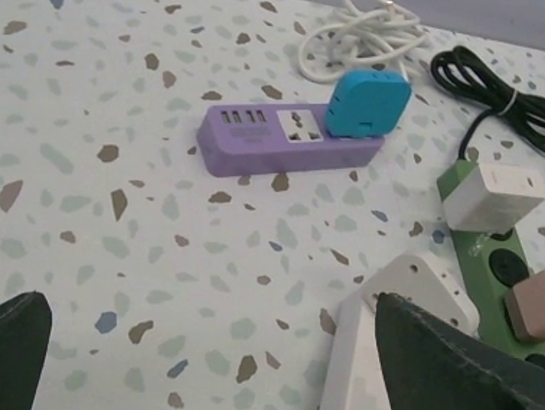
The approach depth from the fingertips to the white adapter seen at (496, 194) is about 20.6 cm.
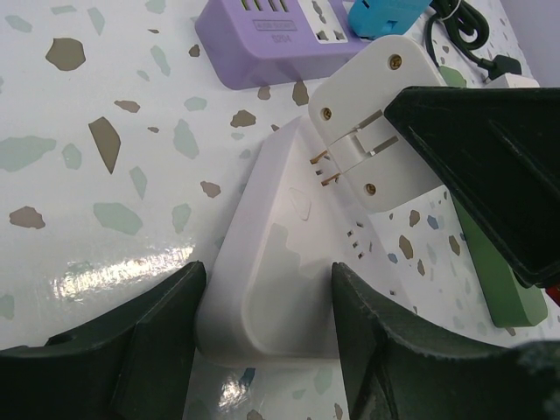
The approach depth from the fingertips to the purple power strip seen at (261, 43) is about 11.3 cm.
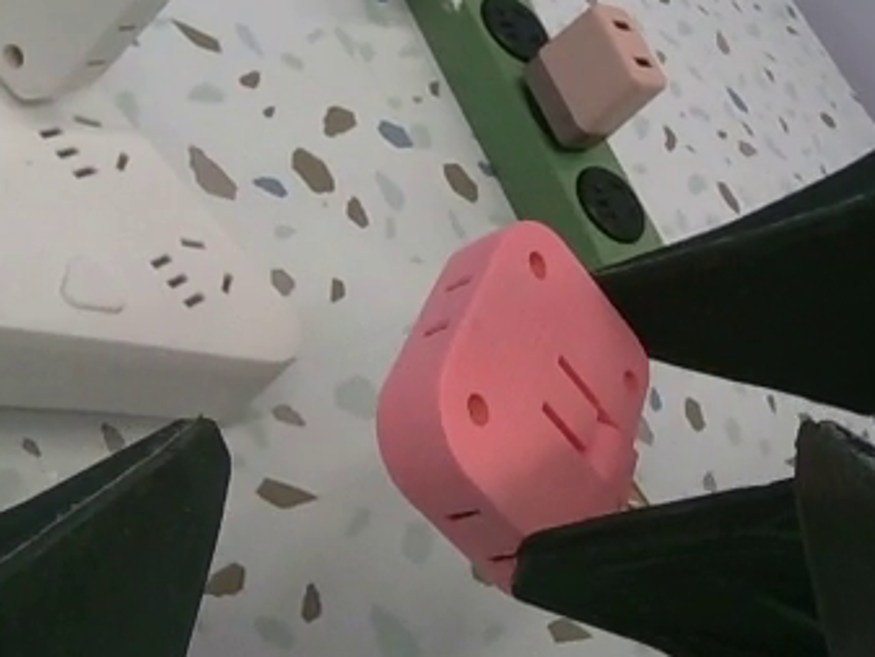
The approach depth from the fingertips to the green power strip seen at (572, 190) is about 21.3 cm.
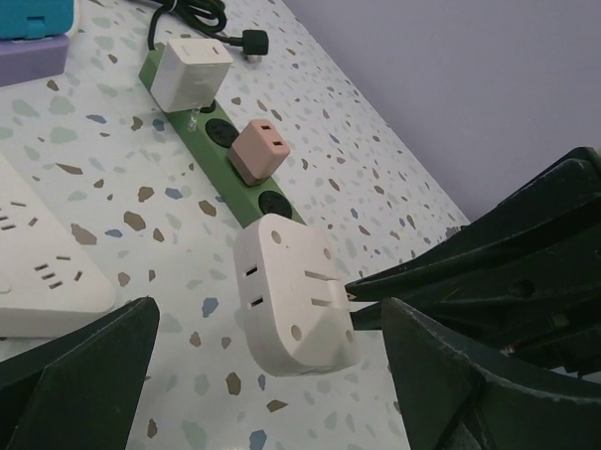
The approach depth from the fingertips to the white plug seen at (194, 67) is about 23.6 cm.
